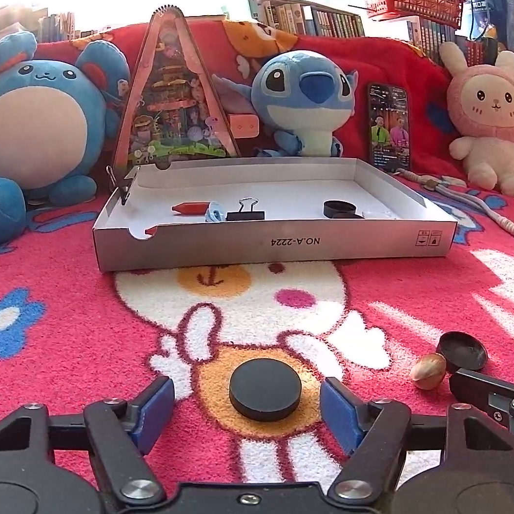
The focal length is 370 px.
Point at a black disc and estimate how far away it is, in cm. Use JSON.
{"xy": [266, 387], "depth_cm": 16.1}
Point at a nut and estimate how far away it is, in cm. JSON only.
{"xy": [428, 372], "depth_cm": 16.3}
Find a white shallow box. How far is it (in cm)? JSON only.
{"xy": [290, 189], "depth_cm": 42.8}
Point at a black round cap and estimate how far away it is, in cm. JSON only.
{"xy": [461, 350], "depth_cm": 18.8}
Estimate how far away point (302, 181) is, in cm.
45.9
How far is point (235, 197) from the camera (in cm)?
40.0
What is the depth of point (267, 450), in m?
0.140
